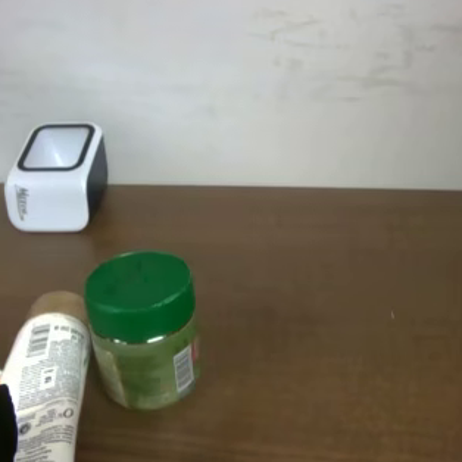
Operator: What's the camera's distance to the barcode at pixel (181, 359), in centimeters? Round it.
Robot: 30cm
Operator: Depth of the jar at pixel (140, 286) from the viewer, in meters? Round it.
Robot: 0.29m
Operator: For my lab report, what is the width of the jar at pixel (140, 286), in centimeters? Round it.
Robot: 6cm
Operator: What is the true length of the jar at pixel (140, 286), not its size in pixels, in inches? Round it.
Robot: 4in
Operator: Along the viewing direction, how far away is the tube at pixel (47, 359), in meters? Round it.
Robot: 0.29m
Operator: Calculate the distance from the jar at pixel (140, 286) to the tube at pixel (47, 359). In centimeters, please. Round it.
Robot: 7cm
